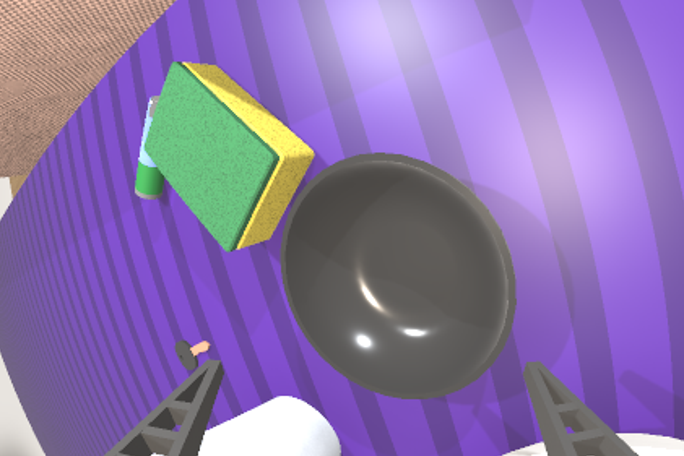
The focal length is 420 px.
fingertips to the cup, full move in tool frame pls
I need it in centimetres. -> Roughly 6 centimeters to the left, 11 centimeters down and 4 centimeters forward.
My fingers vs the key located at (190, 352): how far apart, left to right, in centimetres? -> 14 centimeters to the left, more or less.
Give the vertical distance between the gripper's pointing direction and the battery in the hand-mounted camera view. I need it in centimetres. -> Approximately 1 centimeter up.
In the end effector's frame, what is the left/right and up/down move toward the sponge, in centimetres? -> Slide 7 centimeters to the left and 4 centimeters up.
